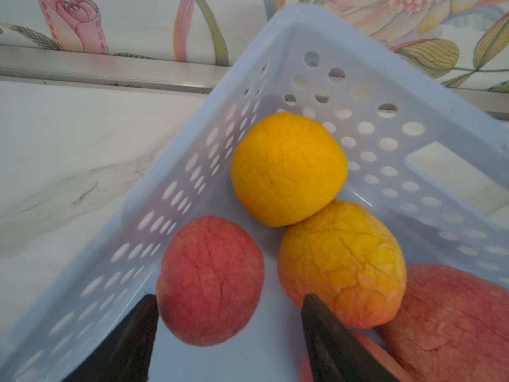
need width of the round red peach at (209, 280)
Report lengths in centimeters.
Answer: Probably around 4.9cm.
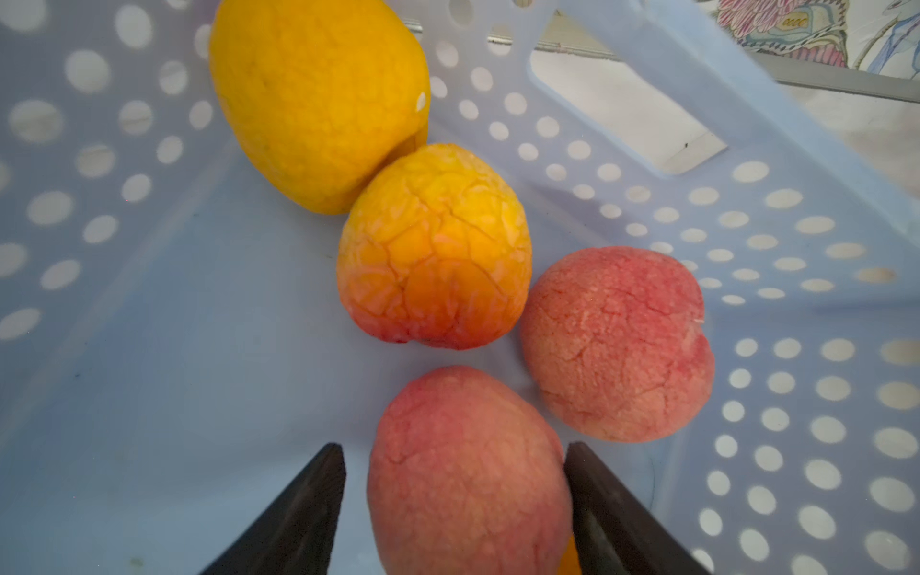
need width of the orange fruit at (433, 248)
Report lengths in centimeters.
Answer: Probably around 5.4cm.
